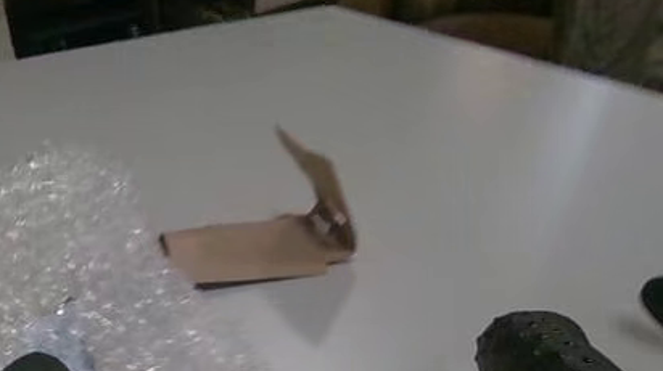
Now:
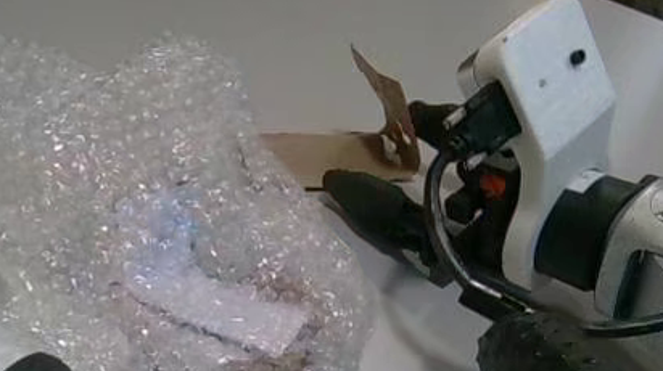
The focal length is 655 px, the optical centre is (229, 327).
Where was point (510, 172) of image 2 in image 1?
moved
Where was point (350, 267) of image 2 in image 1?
out of view
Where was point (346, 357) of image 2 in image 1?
out of view
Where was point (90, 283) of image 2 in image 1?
out of view
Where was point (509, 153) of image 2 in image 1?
moved
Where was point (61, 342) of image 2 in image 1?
out of view
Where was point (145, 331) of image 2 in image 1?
out of view
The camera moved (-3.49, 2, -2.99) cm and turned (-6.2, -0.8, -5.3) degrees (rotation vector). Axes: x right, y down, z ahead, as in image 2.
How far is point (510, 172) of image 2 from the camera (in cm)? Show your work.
Match in image 1: it moved, so can't triangulate
Depth by eye: about 25.6 cm
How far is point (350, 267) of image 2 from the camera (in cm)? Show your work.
Match in image 1: out of view, so can't triangulate
Depth by eye: about 26.9 cm
